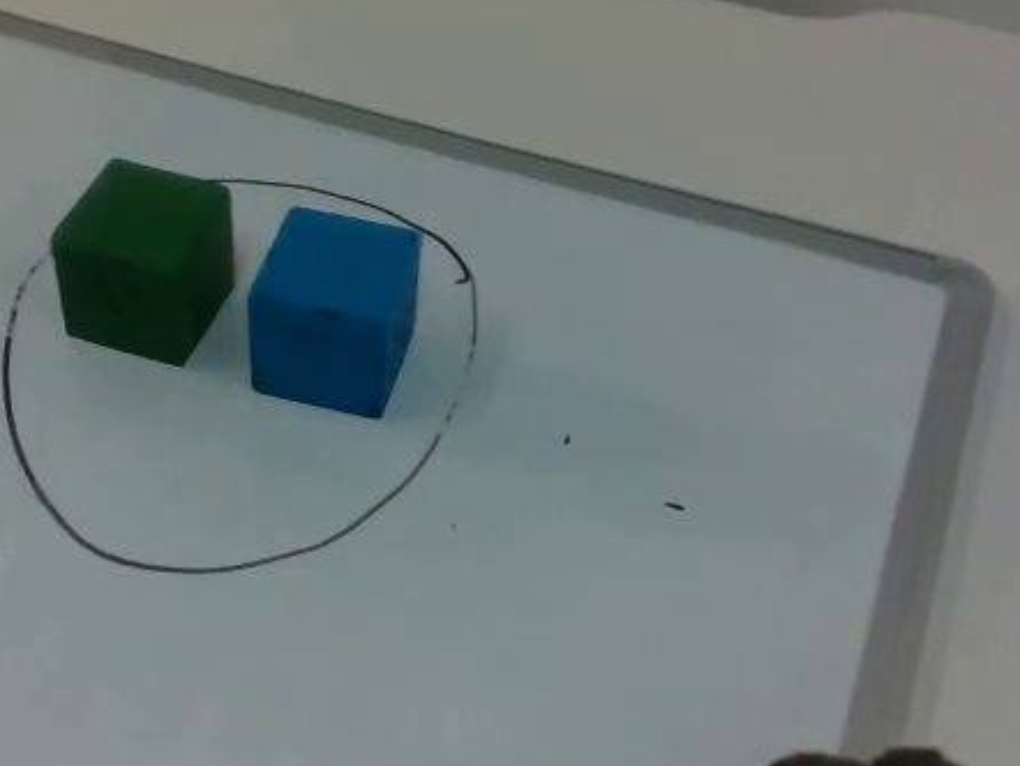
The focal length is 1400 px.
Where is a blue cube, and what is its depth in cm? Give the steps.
Position in the image: (333, 303)
Edges: (312, 405), (350, 218)
Span in pixels = sqrt((350 - 312)^2 + (405 - 218)^2) = 191 px
Physical span ≈ 6.7 cm
Distance = focal length * physical span / span in pixels = 1400 * 6.7 / 191 = 49.1 cm
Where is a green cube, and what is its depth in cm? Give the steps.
Position in the image: (141, 248)
Edges: (120, 349), (164, 172)
Span in pixels = sqrt((164 - 120)^2 + (349 - 172)^2) = 182 px
Physical span ≈ 6.6 cm
Distance = focal length * physical span / span in pixels = 1400 * 6.6 / 182 = 50.8 cm
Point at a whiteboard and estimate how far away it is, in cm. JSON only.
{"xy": [455, 744], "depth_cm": 41.6}
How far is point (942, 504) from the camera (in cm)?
48.5
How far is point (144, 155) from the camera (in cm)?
60.4
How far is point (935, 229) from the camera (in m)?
0.589
